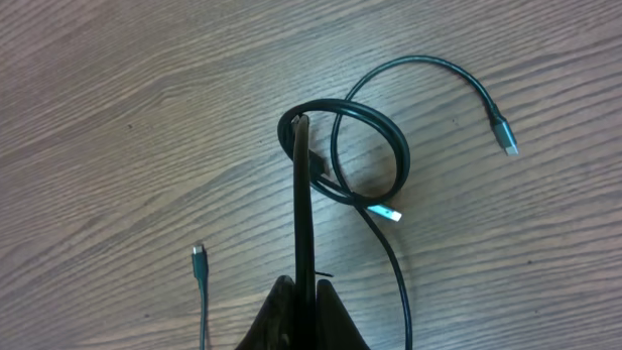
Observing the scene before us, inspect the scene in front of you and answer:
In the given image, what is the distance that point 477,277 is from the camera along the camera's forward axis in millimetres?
273

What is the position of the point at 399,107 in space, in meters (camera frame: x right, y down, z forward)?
(0.074, -0.057, 0.273)

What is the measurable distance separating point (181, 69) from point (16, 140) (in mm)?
202

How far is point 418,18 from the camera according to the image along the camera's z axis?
10.44 inches

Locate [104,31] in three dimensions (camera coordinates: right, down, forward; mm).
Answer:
(-200, -138, 314)

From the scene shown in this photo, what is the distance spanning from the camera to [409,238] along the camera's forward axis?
0.280 meters

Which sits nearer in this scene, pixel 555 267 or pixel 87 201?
pixel 555 267

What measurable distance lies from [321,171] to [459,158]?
0.377 ft

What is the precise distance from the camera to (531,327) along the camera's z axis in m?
0.268

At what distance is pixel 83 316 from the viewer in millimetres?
344

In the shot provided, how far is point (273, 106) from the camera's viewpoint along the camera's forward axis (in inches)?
11.47

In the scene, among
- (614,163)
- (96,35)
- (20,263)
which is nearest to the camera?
(614,163)

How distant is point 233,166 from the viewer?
30.2 centimetres

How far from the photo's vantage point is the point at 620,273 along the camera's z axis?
0.834 ft

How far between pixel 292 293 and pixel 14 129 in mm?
408

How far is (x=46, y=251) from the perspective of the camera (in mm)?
345

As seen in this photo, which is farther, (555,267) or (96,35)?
(96,35)

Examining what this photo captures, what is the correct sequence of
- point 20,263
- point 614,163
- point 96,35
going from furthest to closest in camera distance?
1. point 20,263
2. point 96,35
3. point 614,163

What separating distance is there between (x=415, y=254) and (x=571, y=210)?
126 millimetres

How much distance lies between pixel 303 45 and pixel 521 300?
282 mm

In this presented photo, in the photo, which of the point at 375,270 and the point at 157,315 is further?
the point at 157,315

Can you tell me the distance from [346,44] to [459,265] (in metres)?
0.210

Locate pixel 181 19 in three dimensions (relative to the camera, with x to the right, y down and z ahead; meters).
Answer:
(-0.119, -0.143, 0.300)
